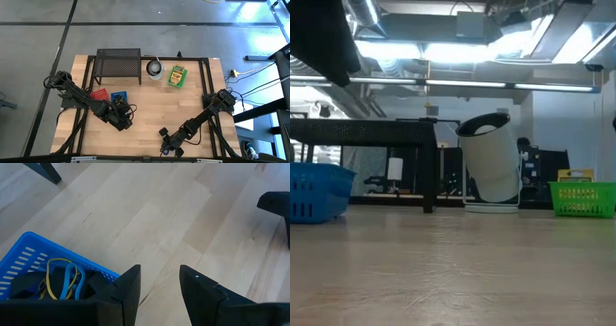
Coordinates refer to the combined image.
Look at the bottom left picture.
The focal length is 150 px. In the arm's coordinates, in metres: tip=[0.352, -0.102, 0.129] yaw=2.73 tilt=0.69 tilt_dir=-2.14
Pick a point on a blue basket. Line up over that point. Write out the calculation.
Blue basket: at (31, 242)
Going straight down, the gripper lands at: (142, 284)
Gap right in the image ≈ -0.155 m
Gap up in the image ≈ 0.051 m
Image right, in the arm's axes = (cos(yaw), sin(yaw)) = (cos(2.73), sin(2.73)) = (-0.916, 0.400)
Image up, in the arm's axes = (-sin(yaw), cos(yaw)) = (-0.400, -0.916)
Move = gap right · image right + gap up · image up = -0.155 · (-0.916, 0.400) + 0.051 · (-0.400, -0.916) = (0.122, -0.109) m
Target = tip + move = (0.352, -0.102) + (0.122, -0.109) = (0.474, -0.211) m
Distance to move = √(0.122² + (-0.109)²) = 0.164 m
Already lined up (within 0.02 m)? 0.164 ≥ 0.02, so no
